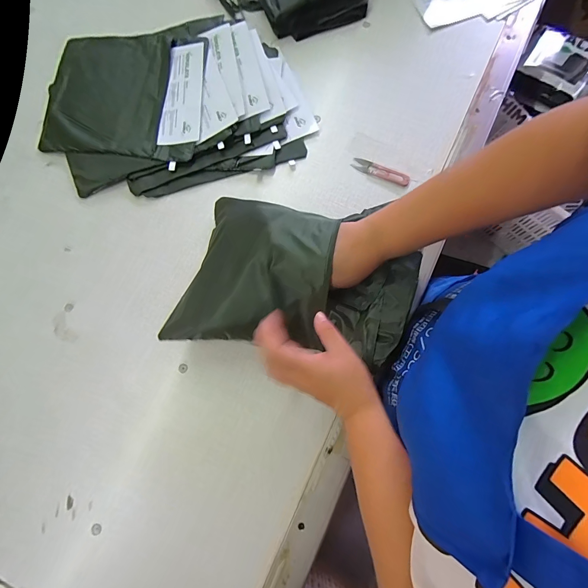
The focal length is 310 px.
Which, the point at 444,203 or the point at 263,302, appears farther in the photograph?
the point at 263,302

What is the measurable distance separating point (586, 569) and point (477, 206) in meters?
0.28

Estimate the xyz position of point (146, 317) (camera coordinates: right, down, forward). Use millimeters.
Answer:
(-237, 38, 506)

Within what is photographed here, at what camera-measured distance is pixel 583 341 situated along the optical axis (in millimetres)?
158

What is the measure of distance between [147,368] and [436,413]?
0.43 metres

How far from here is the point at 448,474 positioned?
0.18 metres

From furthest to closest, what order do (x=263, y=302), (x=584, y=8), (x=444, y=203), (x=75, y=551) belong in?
(x=584, y=8) → (x=75, y=551) → (x=263, y=302) → (x=444, y=203)

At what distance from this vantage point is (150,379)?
48.5 centimetres

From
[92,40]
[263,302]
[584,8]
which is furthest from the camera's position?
[584,8]

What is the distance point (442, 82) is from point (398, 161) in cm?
20.1

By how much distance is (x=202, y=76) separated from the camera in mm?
587

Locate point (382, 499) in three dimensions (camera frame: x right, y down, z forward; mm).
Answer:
(82, 190, 290)

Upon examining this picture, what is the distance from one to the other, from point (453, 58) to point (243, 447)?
806 millimetres

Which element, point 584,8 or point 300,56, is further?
point 584,8

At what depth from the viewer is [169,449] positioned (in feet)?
1.51

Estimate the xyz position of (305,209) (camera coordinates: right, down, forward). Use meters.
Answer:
(0.020, -0.146, 0.538)

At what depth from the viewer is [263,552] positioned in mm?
442

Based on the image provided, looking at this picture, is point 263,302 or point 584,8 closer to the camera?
point 263,302

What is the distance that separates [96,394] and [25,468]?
0.15 metres

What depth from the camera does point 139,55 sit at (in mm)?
609

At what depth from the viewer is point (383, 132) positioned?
0.57 m

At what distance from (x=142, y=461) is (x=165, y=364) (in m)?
0.14

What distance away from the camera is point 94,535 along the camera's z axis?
44.3 centimetres
